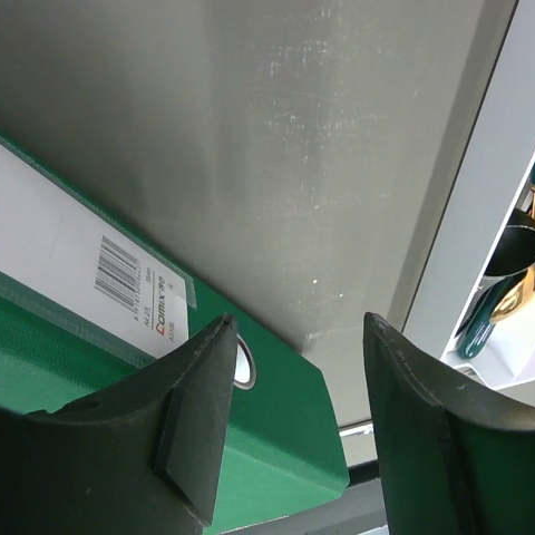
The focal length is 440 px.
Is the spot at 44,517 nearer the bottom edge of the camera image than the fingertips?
Yes.
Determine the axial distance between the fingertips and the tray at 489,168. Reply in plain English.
In the gripper's forward direction, the gap from the tips to the tray at 489,168 measures 7.6 cm.
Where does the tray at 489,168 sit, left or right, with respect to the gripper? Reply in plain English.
With respect to the fingers, the tray at 489,168 is located on the right.
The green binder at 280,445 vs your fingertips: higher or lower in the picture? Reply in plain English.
The green binder at 280,445 is lower in the picture.
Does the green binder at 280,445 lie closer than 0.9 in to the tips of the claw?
No.
